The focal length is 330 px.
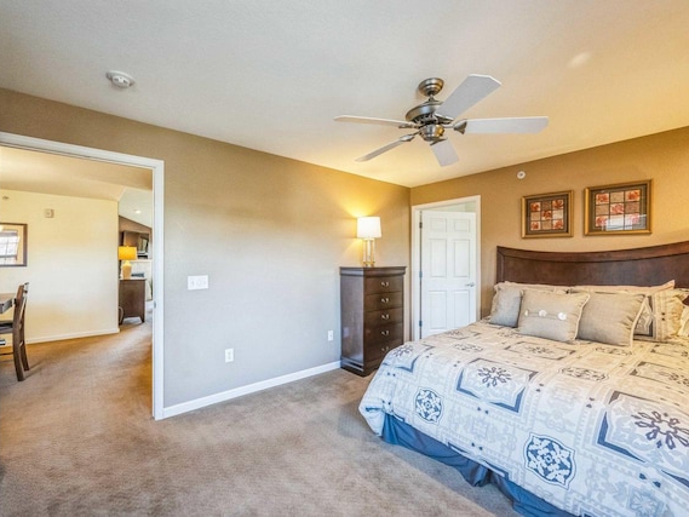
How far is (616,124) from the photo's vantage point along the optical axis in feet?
8.54

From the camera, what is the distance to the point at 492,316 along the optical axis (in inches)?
119

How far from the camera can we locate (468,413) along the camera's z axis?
72.1 inches

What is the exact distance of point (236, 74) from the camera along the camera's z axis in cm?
191

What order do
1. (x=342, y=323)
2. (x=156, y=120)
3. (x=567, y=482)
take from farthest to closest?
(x=342, y=323), (x=156, y=120), (x=567, y=482)

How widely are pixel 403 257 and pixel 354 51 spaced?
323 cm

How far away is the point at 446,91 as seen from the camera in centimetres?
210

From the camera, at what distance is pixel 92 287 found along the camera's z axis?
5381 millimetres

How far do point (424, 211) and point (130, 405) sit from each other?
13.1 ft

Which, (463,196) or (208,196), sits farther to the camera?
(463,196)

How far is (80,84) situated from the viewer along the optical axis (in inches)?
78.4

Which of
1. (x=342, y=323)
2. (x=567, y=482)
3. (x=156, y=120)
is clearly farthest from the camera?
(x=342, y=323)

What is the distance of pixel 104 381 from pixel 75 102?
271 centimetres

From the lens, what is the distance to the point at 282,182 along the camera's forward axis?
3.37 metres

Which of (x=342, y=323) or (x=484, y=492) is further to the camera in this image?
(x=342, y=323)

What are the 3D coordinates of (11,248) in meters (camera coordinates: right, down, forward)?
(-4.93, -0.14, 4.80)

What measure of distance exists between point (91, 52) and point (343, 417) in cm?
286

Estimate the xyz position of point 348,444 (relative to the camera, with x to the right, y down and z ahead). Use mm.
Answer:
(26, 1283, 2246)

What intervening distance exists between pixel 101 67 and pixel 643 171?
412cm

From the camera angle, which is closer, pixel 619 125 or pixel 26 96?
pixel 26 96

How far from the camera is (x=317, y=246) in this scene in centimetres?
368

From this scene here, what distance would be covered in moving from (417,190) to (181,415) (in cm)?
384

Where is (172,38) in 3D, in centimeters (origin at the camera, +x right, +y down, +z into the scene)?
(-85, -109, 160)
